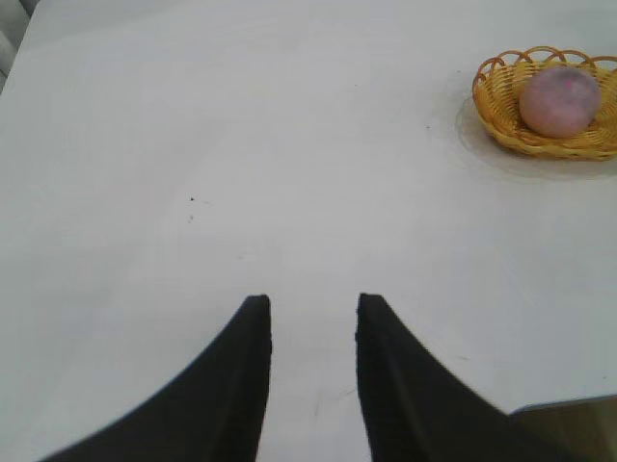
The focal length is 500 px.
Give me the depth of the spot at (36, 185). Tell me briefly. Maybe 45.8cm.
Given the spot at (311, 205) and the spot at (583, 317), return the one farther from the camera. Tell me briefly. The more distant is the spot at (311, 205).
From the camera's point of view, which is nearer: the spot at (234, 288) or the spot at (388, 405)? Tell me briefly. The spot at (388, 405) is nearer.
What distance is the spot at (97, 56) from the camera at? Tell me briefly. It's about 57.0cm away.
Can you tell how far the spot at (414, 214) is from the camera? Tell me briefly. 42.3cm from the camera.
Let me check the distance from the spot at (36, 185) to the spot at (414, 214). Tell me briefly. 34.2cm
